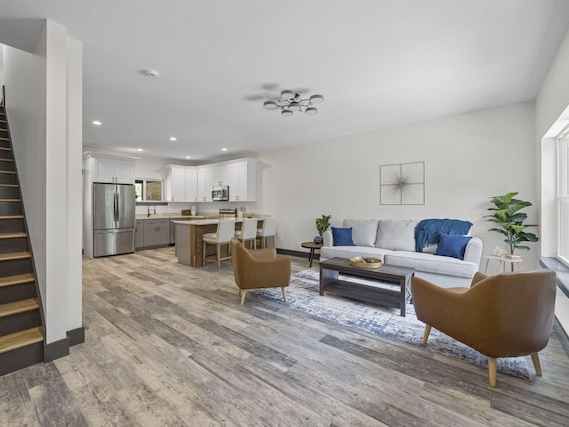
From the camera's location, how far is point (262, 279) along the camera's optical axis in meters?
3.33

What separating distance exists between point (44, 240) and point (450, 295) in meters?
3.25

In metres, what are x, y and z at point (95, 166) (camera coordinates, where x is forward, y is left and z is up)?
(6.01, 4.37, 1.08)

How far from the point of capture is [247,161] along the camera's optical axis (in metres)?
7.07

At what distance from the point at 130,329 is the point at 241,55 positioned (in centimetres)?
296

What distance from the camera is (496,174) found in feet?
13.6

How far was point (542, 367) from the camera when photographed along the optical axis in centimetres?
213

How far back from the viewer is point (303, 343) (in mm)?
2434

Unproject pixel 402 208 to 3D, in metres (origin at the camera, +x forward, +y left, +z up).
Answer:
(4.99, -2.20, 0.09)

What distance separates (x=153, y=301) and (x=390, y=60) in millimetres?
3941

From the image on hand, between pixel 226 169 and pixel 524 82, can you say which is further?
pixel 226 169

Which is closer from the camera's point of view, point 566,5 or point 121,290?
point 566,5

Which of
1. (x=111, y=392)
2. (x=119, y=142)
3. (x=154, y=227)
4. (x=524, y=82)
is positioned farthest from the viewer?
(x=154, y=227)

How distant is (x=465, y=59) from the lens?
8.91ft

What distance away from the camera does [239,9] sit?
6.58 ft

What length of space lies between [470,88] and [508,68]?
485 mm

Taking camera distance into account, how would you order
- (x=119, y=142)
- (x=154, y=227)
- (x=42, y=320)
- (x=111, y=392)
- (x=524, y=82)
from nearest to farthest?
(x=111, y=392), (x=42, y=320), (x=524, y=82), (x=119, y=142), (x=154, y=227)

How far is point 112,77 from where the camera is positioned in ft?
9.87

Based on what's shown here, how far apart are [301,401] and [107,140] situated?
6434 mm

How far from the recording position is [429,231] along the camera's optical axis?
14.5 feet

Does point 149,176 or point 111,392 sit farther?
point 149,176

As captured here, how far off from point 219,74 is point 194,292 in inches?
113

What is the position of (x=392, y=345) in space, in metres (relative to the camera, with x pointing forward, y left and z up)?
(2.41, -0.97, -1.19)
